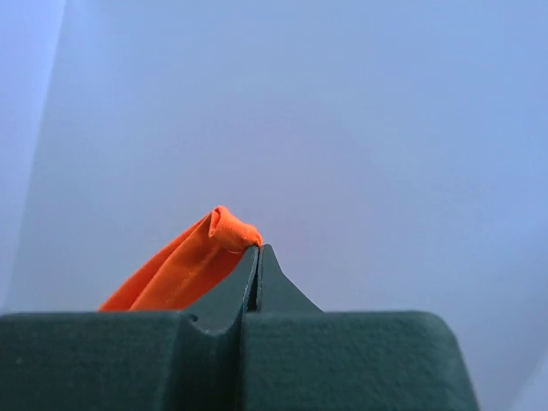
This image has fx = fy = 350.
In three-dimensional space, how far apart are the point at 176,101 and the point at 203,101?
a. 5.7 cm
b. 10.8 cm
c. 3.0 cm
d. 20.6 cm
a. 5.7 cm
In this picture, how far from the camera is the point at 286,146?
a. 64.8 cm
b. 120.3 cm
a. 64.8 cm
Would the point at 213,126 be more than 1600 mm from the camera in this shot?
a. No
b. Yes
a. No
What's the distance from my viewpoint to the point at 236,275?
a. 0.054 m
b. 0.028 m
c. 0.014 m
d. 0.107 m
d. 0.107 m
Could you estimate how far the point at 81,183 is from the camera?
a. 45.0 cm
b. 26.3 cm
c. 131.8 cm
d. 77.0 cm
d. 77.0 cm
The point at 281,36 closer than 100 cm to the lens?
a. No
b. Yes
b. Yes
